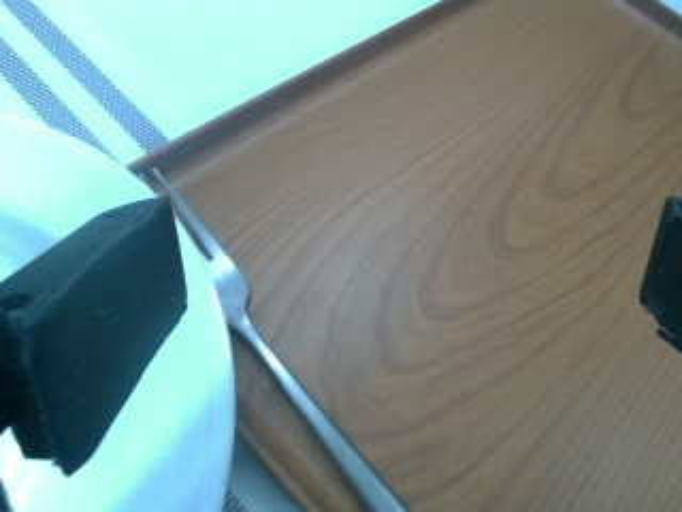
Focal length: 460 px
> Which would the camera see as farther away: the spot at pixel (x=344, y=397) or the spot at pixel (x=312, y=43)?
spot at pixel (x=312, y=43)
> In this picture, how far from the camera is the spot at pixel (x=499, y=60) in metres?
0.261
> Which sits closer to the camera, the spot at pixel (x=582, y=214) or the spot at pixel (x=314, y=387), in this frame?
spot at pixel (x=314, y=387)
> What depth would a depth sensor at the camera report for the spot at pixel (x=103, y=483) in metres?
0.128
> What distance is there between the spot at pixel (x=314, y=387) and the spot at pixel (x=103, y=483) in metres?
0.066
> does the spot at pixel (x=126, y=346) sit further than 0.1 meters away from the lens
no
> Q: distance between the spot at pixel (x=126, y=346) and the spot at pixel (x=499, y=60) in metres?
0.259
